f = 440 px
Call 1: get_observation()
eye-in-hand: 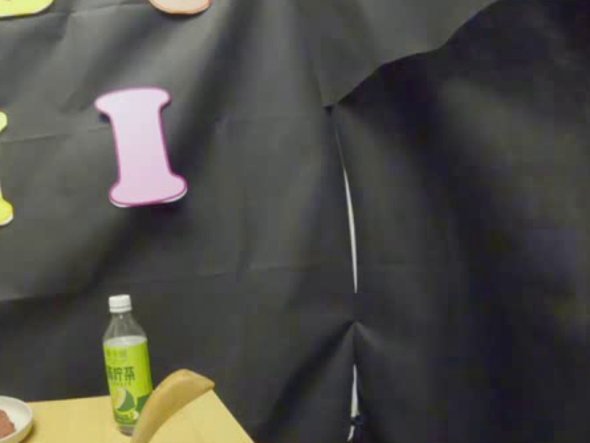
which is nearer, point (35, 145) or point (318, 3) point (35, 145)
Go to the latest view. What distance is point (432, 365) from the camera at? 80 cm
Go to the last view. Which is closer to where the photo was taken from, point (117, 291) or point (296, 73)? point (117, 291)
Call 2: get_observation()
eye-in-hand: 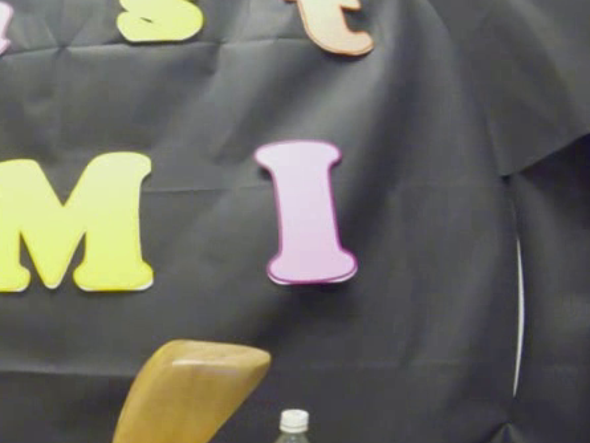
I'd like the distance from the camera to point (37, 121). 76 cm
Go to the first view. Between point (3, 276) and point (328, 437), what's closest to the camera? point (3, 276)
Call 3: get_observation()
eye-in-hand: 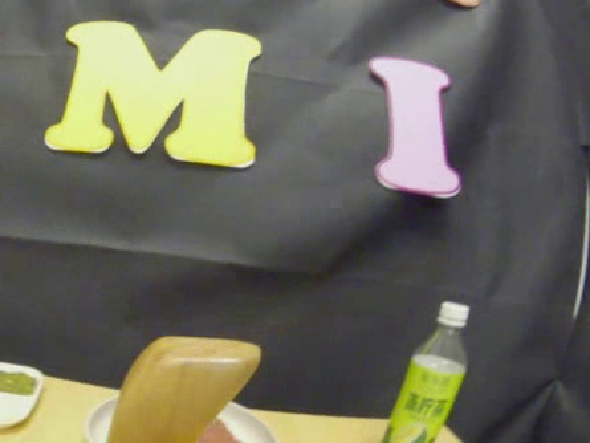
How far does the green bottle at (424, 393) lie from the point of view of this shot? 40 cm
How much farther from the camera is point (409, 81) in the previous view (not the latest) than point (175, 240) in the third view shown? 28 cm
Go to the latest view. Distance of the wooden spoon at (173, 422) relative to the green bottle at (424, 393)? 38 cm
